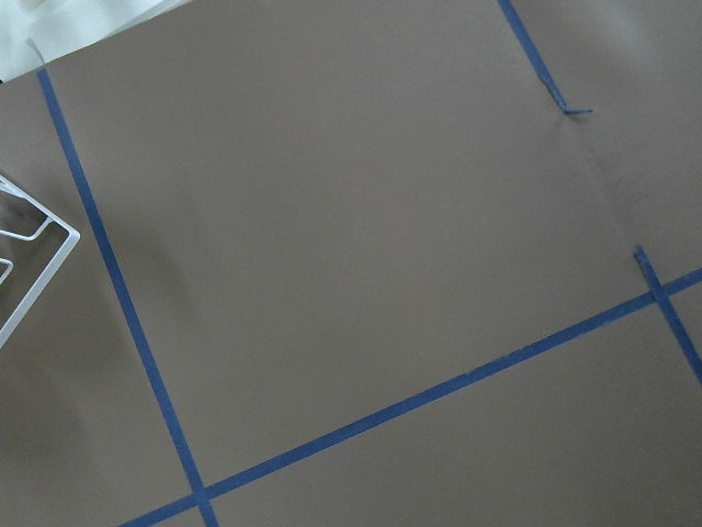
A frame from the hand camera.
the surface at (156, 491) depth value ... 40.4 cm
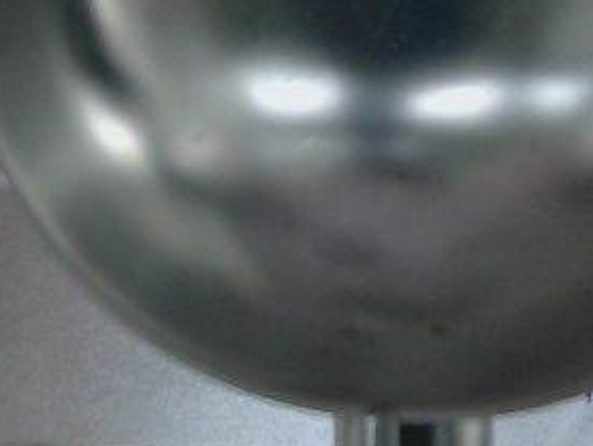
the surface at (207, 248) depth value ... 10.2 cm
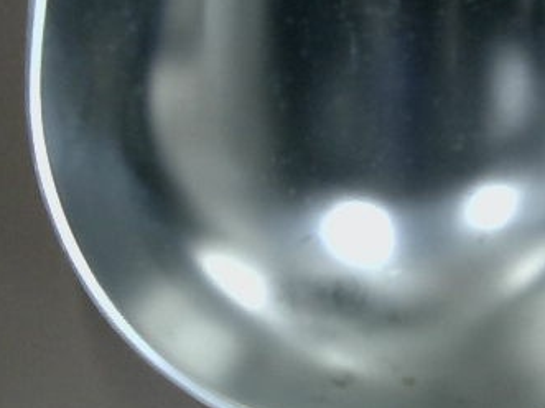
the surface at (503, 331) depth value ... 12.0 cm
